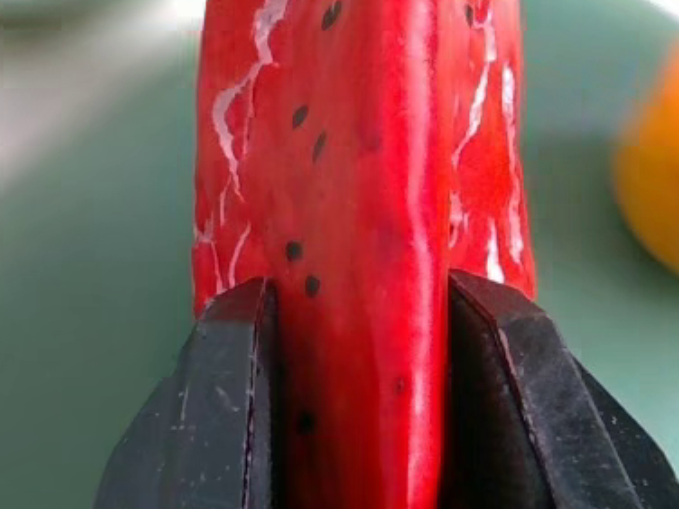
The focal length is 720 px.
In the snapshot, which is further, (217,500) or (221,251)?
(221,251)

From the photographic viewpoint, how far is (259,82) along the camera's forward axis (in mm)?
95

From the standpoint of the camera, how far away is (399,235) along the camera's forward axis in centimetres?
6.9

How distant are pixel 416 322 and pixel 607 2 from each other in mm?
214

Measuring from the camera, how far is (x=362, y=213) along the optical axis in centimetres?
7.2

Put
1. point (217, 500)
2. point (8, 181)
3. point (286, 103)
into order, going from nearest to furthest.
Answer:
point (217, 500), point (286, 103), point (8, 181)

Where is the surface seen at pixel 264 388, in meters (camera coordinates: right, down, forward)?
(-0.007, 0.013, 0.069)

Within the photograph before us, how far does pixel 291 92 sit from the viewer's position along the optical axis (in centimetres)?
8.6

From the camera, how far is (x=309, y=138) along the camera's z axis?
81mm

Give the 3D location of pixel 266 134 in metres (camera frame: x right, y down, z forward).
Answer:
(-0.010, -0.016, 0.093)

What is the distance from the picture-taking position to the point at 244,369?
0.223ft

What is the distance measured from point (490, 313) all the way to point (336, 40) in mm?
33

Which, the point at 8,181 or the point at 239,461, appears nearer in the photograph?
the point at 239,461

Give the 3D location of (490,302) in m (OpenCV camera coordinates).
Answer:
(0.016, 0.005, 0.077)

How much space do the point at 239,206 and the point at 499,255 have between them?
39 millimetres

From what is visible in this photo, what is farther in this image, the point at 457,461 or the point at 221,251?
the point at 221,251

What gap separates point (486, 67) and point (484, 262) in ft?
0.087

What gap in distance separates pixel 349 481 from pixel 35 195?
11.3cm

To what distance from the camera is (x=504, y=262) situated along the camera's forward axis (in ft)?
0.365

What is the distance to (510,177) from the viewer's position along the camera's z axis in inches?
4.38

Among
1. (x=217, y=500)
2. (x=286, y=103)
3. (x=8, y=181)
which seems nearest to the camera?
(x=217, y=500)

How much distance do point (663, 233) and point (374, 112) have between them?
0.446ft

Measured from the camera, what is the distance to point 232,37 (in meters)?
0.103
